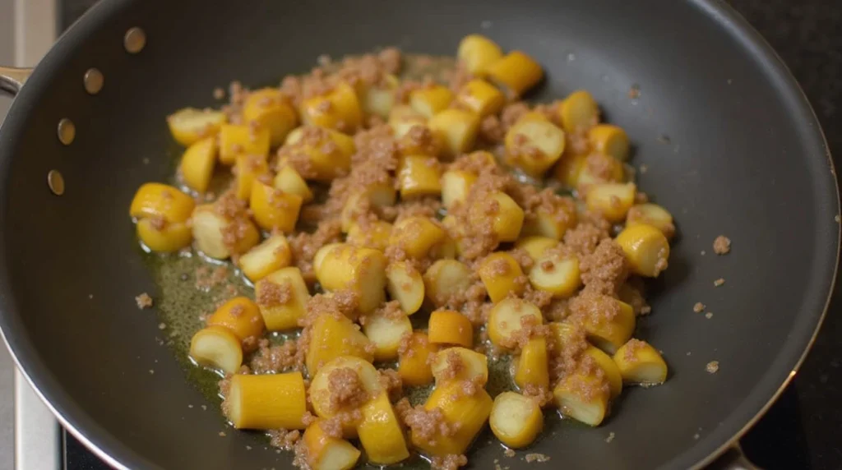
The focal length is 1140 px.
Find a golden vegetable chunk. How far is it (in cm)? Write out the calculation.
Position in the image: (267, 401)
Endpoints: (224, 402), (306, 400)
Span in the image = sqrt((306 - 224)**2 + (402 - 400)**2) = 82 px
Actual span ~ 3.1 cm
Depth = focal length * actual span / span in the image = 1140 * 3.1 / 82 = 43.1 cm
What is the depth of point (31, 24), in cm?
54.7
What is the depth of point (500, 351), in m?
0.468
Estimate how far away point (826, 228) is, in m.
0.433
